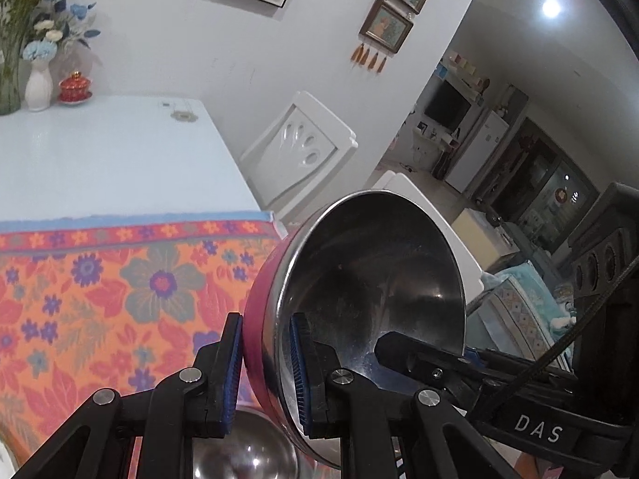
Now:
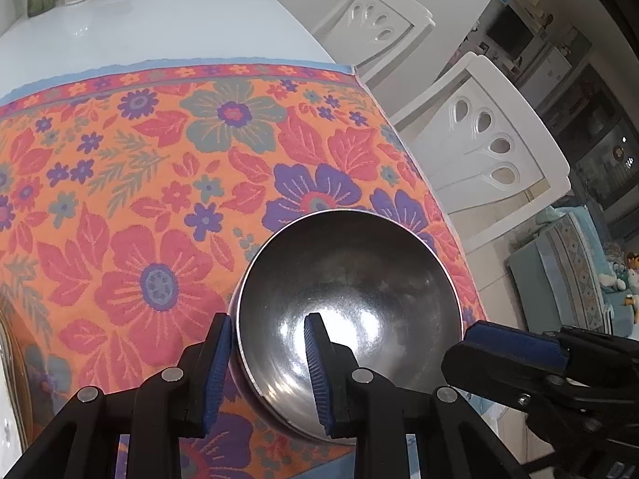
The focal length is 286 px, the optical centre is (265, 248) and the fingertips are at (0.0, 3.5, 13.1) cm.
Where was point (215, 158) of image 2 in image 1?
[148, 329]
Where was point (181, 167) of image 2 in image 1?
[123, 337]
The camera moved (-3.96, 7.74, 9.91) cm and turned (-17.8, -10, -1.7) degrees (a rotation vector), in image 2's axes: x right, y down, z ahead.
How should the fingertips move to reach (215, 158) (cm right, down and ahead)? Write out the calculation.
In image 1: (148, 329)
Lens distortion: too large to triangulate
Estimated depth ≈ 26.6 cm
Right of the camera ≈ -4.9 cm
Down from the camera ≈ -8.7 cm
From the fingertips = (right, down, depth) − fingertips = (-4.9, -8.7, 26.6) − (0.0, 3.5, 13.1) = (-4.9, -12.2, 13.5) cm
If I closed now, would that point be between the fingertips? no
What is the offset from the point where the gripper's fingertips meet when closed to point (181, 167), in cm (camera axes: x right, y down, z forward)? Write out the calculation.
In image 1: (123, 337)
Lens distortion: too large to triangulate
Estimated depth ≈ 25.3 cm
Right of the camera ≈ -7.9 cm
Down from the camera ≈ -7.6 cm
From the fingertips = (right, down, depth) − fingertips = (-7.9, -7.6, 25.3) − (0.0, 3.5, 13.1) = (-7.9, -11.1, 12.2) cm
If I closed now, would that point be between the fingertips? no
